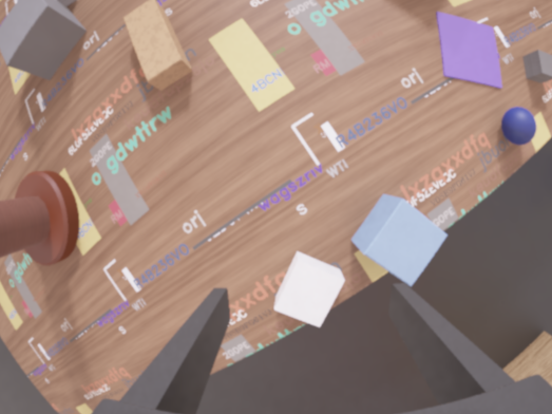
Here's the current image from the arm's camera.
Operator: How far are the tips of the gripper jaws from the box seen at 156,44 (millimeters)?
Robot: 204 mm
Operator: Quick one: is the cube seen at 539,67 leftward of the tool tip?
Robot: no
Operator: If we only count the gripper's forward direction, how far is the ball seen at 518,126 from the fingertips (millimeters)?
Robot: 58 mm
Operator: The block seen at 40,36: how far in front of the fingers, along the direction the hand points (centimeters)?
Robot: 4.0 cm
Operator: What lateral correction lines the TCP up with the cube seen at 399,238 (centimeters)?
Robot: right by 5.8 cm
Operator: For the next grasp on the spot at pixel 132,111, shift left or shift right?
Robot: left
